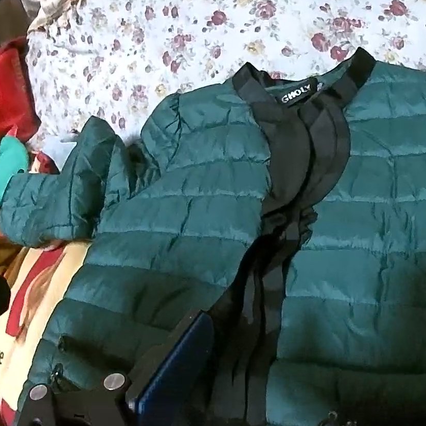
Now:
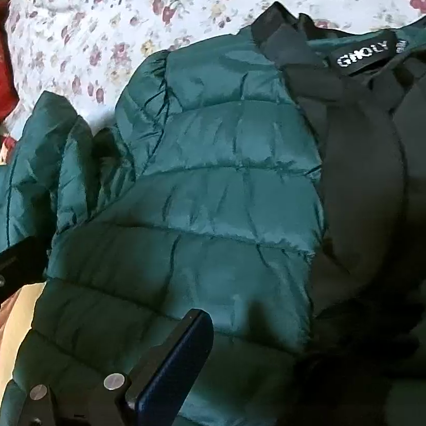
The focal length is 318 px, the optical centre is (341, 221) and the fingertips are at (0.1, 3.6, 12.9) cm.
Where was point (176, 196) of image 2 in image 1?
[190, 178]
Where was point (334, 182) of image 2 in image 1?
[276, 164]
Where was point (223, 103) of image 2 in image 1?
[216, 126]
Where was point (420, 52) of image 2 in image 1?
[328, 89]
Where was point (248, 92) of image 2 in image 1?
[231, 120]
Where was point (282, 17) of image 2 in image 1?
[250, 73]
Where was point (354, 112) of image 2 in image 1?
[288, 126]
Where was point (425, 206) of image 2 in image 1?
[322, 172]
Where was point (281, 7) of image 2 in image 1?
[250, 66]
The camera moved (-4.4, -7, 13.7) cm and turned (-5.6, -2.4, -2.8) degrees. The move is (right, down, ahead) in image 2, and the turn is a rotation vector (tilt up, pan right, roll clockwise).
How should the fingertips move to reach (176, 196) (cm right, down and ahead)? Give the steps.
In image 1: (190, 178)
Lens distortion: too large to triangulate
Estimated depth ≈ 18.7 cm
Right of the camera ≈ -10.8 cm
Down from the camera ≈ -1.6 cm
Offset = (right, down, depth) - fingertips = (-10.8, -1.6, 18.7) - (0.1, 3.6, 12.9) = (-10.9, -5.2, 5.8) cm
Between the fingers? no
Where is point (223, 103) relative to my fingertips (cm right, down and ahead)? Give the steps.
In image 1: (216, 126)
Lens distortion: too large to triangulate
Estimated depth ≈ 20.5 cm
Right of the camera ≈ -8.4 cm
Down from the camera ≈ -8.4 cm
Offset = (right, down, depth) - fingertips = (-8.4, -8.4, 20.5) - (0.1, 3.6, 12.9) = (-8.5, -12.0, 7.6) cm
Between the fingers? no
